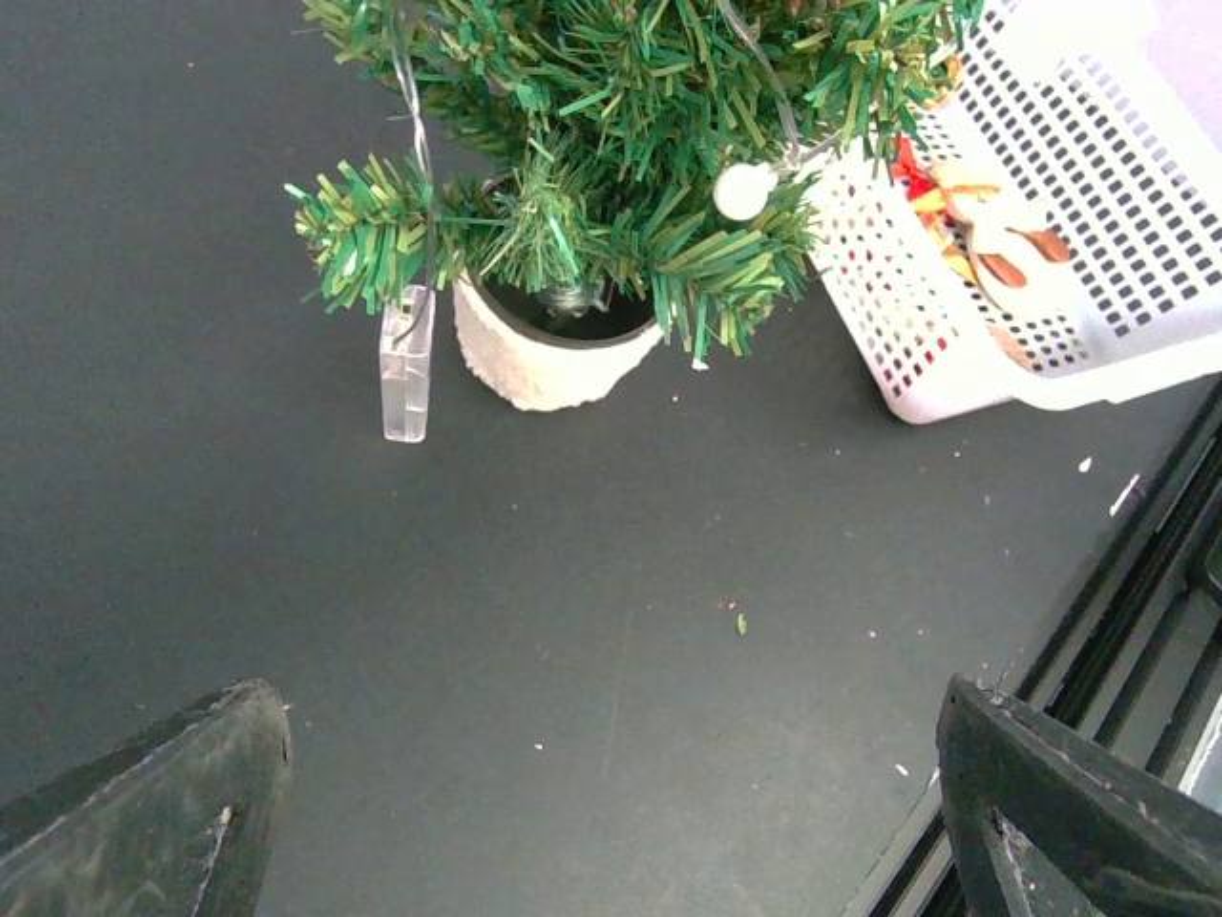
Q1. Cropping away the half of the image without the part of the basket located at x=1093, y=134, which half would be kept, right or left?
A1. Right

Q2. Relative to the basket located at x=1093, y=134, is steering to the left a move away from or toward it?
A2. Away from

